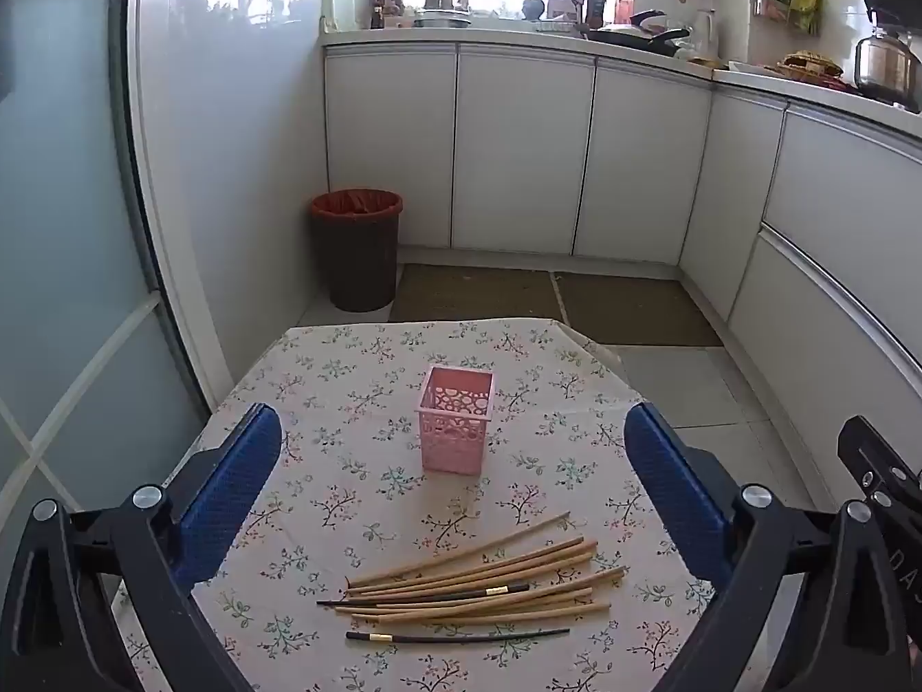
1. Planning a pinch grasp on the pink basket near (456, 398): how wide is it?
~6.3cm
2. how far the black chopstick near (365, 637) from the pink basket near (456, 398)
~24.9cm
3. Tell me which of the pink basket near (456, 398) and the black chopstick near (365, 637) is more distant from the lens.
the pink basket
